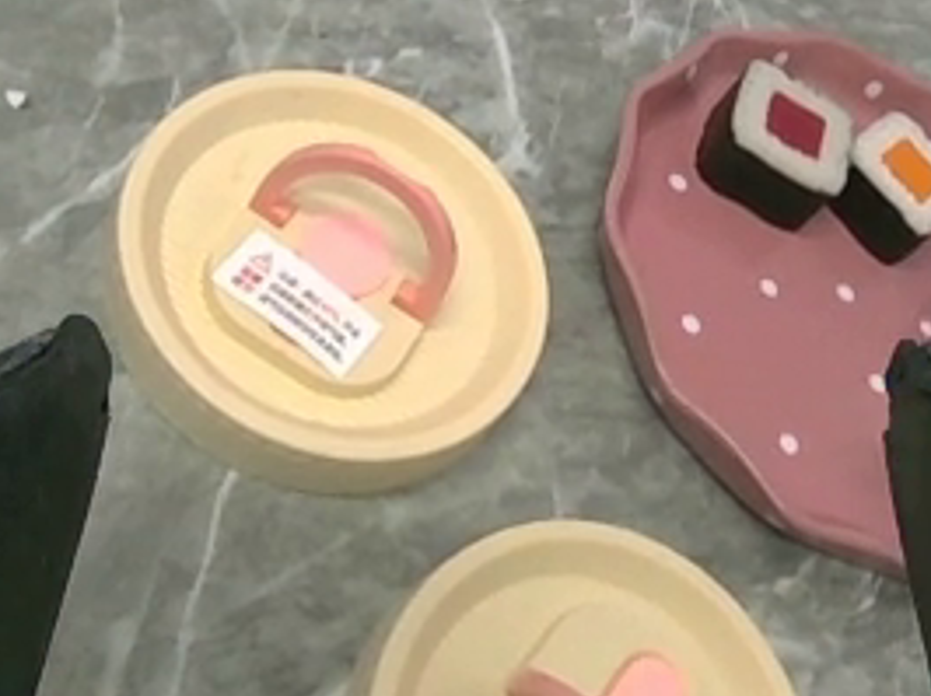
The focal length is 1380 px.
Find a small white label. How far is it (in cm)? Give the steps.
Pixel: (264, 278)
Edges: (234, 252), (364, 353)
Apparent size = √((364 − 234)² + (353 − 252)²) = 165 px
Actual size ≈ 4.0 cm
Depth = focal length × actual size ÷ apparent size = 1380 × 4.0 ÷ 165 = 33.5 cm
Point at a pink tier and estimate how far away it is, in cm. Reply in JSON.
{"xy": [764, 330], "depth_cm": 41.5}
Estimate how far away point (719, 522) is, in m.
0.38
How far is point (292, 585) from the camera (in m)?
0.32
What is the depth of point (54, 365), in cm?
13.7
